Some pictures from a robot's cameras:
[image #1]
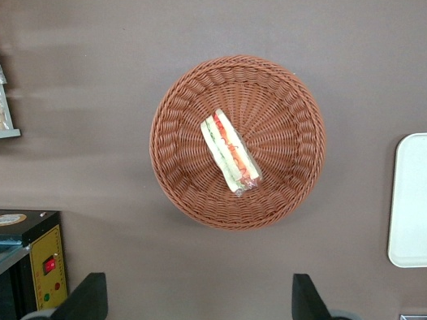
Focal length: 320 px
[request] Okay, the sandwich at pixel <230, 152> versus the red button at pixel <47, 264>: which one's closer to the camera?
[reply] the sandwich
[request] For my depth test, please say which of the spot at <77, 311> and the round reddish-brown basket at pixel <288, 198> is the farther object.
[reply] the round reddish-brown basket at pixel <288, 198>
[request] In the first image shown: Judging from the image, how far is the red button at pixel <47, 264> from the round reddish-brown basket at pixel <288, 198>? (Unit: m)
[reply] roughly 0.451 meters
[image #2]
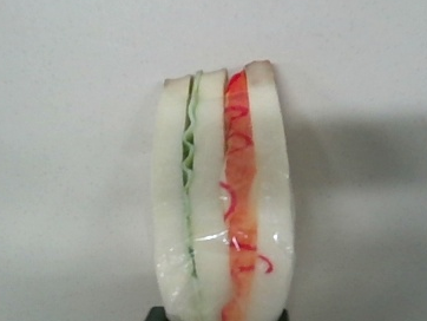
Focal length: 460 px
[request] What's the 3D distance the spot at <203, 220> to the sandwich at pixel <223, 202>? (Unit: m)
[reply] roughly 0.008 meters
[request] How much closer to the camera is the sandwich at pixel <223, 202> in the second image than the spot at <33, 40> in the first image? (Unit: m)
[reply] 0.424 meters
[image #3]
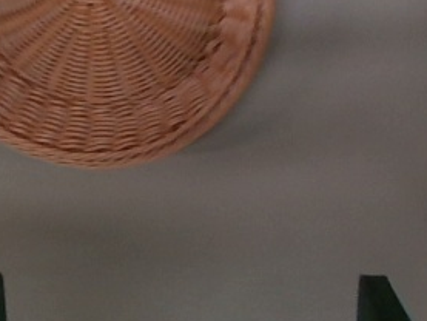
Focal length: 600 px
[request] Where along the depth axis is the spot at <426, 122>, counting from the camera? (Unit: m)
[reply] roughly 0.521 meters
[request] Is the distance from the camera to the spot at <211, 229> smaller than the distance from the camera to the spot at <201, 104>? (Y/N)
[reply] N
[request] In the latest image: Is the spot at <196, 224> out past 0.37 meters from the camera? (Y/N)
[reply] Y
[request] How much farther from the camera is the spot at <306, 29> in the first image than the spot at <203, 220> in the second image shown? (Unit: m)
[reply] 0.394 meters
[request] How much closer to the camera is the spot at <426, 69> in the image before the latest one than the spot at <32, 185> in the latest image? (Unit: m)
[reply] 0.391 meters
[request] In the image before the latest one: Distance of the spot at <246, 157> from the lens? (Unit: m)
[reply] roughly 0.152 meters
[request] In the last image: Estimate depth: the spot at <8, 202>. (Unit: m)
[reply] roughly 0.586 meters
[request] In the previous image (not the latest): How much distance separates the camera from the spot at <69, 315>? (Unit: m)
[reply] roughly 0.239 meters
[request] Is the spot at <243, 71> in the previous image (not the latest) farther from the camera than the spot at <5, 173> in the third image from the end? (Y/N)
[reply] N
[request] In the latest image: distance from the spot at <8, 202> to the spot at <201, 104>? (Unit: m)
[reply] roughly 0.230 meters
